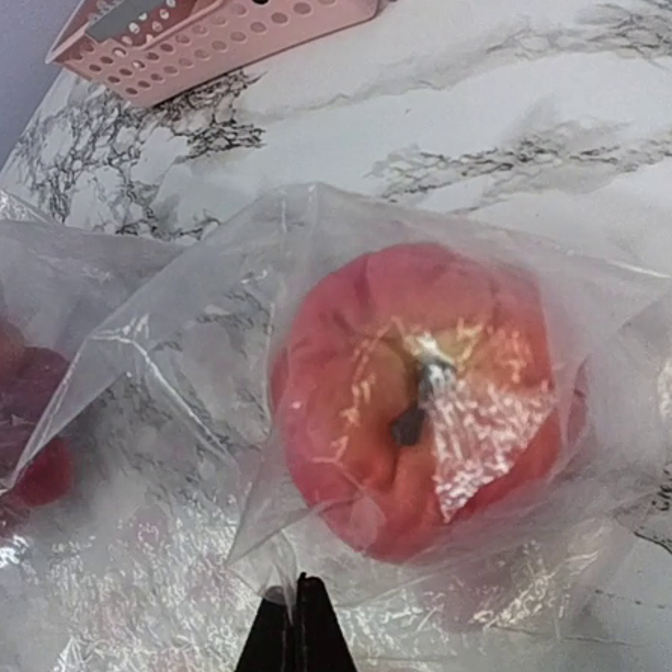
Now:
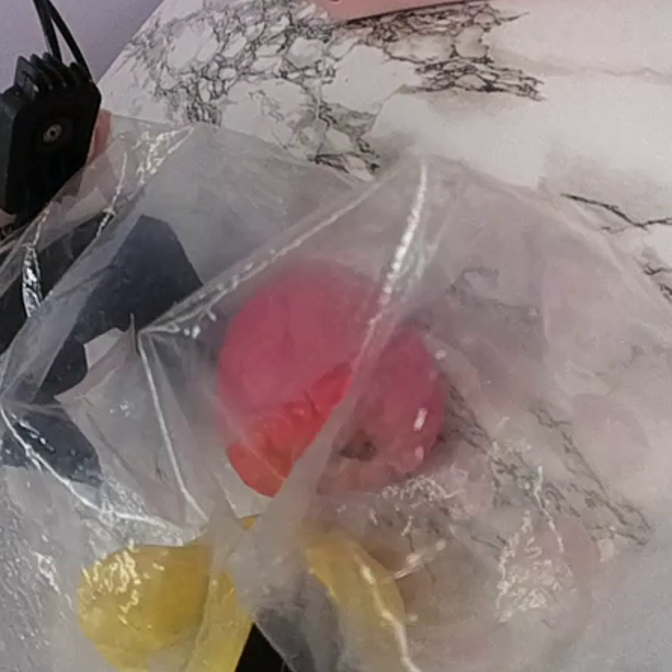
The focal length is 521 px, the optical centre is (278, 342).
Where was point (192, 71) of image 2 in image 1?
[55, 166]
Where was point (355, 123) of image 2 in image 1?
[146, 194]
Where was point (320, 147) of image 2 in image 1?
[125, 219]
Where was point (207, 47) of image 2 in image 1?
[66, 142]
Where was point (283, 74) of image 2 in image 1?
[109, 161]
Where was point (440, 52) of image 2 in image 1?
[204, 122]
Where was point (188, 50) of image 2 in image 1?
[54, 146]
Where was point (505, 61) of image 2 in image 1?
[243, 119]
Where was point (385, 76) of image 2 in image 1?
[169, 151]
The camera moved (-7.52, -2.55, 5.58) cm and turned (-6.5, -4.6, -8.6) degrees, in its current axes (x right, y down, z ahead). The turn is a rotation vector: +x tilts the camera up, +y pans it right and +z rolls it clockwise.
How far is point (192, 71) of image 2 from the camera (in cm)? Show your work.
Match in image 1: (55, 166)
Lens distortion: too large to triangulate
Depth by eye: about 38.0 cm
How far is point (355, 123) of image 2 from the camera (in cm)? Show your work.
Match in image 1: (146, 194)
Lens distortion: too large to triangulate
Depth by eye: about 23.1 cm
